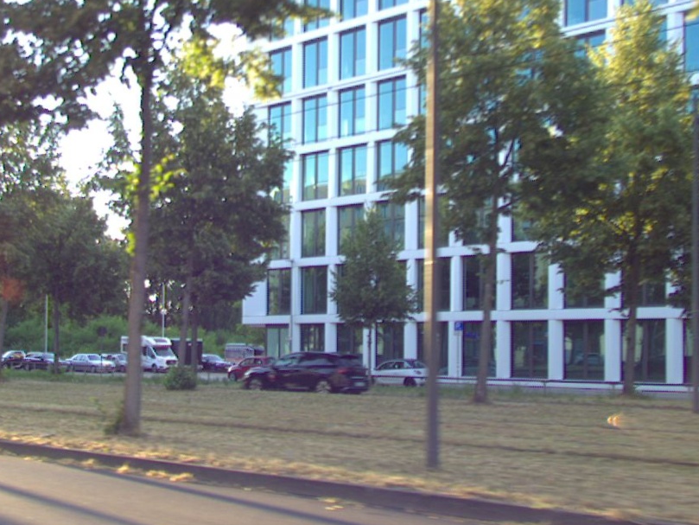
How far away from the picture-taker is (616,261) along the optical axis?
3051 centimetres

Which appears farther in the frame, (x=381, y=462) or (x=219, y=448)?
(x=219, y=448)

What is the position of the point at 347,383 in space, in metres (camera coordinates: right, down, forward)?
(-0.10, 3.48, 25.56)

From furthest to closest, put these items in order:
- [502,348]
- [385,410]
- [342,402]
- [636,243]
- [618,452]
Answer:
[502,348] > [636,243] > [342,402] > [385,410] > [618,452]

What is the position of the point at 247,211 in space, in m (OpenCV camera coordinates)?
(-3.03, -1.46, 25.35)

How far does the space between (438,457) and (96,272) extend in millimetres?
37660

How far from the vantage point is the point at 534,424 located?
1686 centimetres

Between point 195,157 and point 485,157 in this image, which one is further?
point 195,157

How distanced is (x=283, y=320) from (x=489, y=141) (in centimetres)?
3393

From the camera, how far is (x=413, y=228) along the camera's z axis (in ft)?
161

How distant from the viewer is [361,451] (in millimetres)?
10929

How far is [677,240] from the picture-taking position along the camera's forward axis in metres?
27.9

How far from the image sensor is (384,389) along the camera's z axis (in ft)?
82.9

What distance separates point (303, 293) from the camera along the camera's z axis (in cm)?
5347

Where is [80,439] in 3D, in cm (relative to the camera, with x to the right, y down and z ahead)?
(-364, 232, 1122)

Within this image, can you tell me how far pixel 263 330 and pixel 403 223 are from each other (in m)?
11.9

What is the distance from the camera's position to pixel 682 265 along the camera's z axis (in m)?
29.5

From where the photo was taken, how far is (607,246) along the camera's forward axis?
1140 inches

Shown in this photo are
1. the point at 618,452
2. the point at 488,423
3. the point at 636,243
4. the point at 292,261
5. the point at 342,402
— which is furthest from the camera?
the point at 292,261

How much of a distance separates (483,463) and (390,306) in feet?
83.1

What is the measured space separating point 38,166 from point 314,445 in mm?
24164

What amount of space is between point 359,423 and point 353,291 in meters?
20.9

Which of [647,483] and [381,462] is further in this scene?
[381,462]
